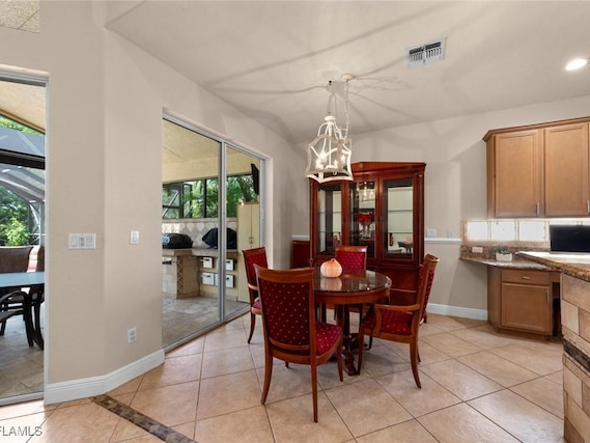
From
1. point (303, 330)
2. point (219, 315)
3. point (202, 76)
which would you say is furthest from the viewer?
point (219, 315)

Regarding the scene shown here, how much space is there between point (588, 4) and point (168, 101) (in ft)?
10.9

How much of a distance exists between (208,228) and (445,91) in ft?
10.7

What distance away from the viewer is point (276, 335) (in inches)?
72.9

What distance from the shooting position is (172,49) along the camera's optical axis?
2345mm

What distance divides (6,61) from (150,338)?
7.51 ft

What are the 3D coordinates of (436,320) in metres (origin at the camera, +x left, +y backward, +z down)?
(-1.91, -3.54, 1.33)

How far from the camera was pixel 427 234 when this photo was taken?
386cm

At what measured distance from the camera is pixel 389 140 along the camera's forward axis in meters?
4.13

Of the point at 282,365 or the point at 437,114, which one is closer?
the point at 282,365

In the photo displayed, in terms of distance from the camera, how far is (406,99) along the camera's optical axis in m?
3.18

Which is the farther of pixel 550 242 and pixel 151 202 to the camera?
pixel 550 242

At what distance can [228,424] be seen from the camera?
172 centimetres

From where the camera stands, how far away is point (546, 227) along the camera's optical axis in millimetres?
3219

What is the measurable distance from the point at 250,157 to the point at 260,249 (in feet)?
5.38

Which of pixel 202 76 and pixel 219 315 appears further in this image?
pixel 219 315

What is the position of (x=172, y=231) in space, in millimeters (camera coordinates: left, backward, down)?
(1463, -3244, 126)

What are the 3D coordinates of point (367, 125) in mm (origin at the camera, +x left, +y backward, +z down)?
(-1100, -3984, -1449)

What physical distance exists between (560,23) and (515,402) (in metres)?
2.81

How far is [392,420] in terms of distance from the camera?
172 cm

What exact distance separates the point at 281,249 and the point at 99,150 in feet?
9.57

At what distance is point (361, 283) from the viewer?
2.24 m

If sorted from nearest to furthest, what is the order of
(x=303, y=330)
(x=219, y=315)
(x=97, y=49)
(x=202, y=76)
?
(x=303, y=330)
(x=97, y=49)
(x=202, y=76)
(x=219, y=315)
